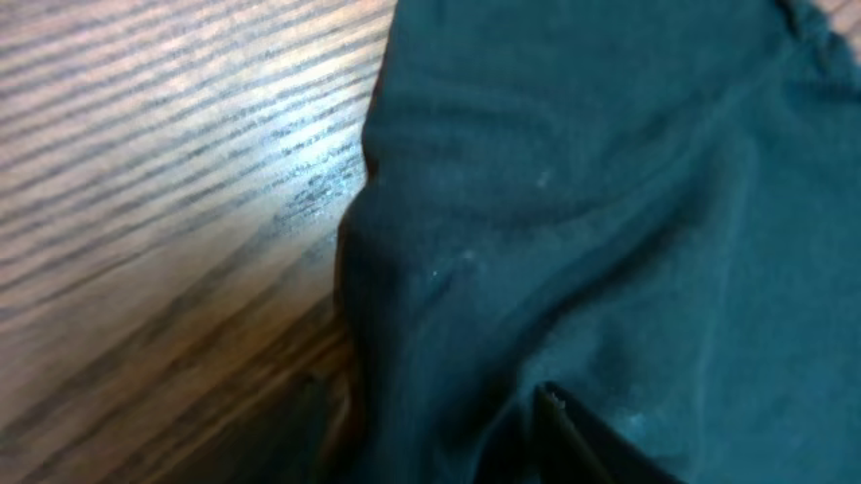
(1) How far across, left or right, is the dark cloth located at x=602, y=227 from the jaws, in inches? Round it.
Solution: 2 in right
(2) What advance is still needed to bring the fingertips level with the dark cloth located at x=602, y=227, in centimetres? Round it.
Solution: 5 cm
